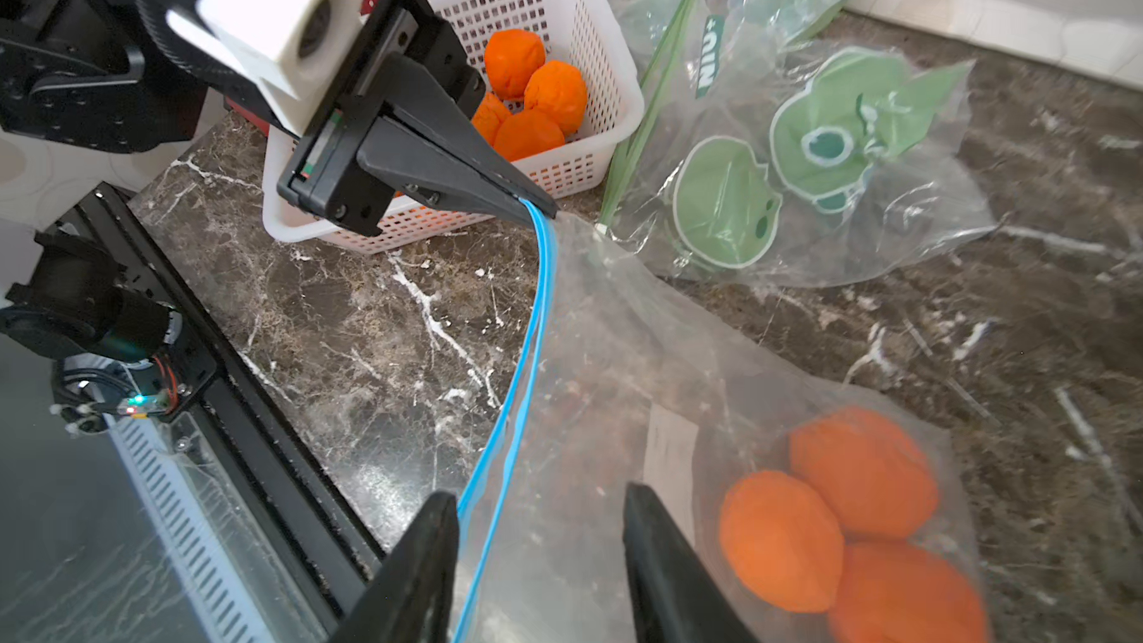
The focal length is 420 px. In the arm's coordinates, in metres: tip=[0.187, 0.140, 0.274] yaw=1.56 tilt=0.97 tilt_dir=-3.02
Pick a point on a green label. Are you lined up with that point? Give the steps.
Green label: pixel (712, 36)
Where the gripper would land if it went straight down: (604, 515)
Error right in the picture ≈ 0.121 m
Error up in the picture ≈ 0.345 m
Picture right, in the arm's axes = (cos(yaw), sin(yaw)) = (cos(1.56), sin(1.56)) = (0.011, 1.000)
Picture up, in the arm's axes = (-sin(yaw), cos(yaw)) = (-1.000, 0.011)
Move = error right × picture right + error up × picture up = 0.121 × (0.011, 1.000) + 0.345 × (-1.000, 0.011) = (-0.344, 0.125) m
New position = tip + move = (0.187, 0.140) + (-0.344, 0.125) = (-0.157, 0.265) m
Length of the move = √((-0.344)² + 0.125²) = 0.366 m
Lined up (within 0.02 m)? 0.366 ≥ 0.02, so no
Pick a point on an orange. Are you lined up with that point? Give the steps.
Orange: pixel (779, 533)
Where the gripper would land if it went straight down: (604, 515)
Error right in the picture ≈ 0.106 m
Error up in the picture ≈ -0.009 m
Picture right, in the arm's axes = (cos(yaw), sin(yaw)) = (cos(1.56), sin(1.56)) = (0.011, 1.000)
Picture up, in the arm's axes = (-sin(yaw), cos(yaw)) = (-1.000, 0.011)
Move = error right × picture right + error up × picture up = 0.106 × (0.011, 1.000) + (-0.009) × (-1.000, 0.011) = (0.010, 0.106) m
New position = tip + move = (0.187, 0.140) + (0.010, 0.106) = (0.197, 0.246) m
Length of the move = √(0.010² + 0.106²) = 0.106 m
Lined up (within 0.02 m)? 0.106 ≥ 0.02, so no
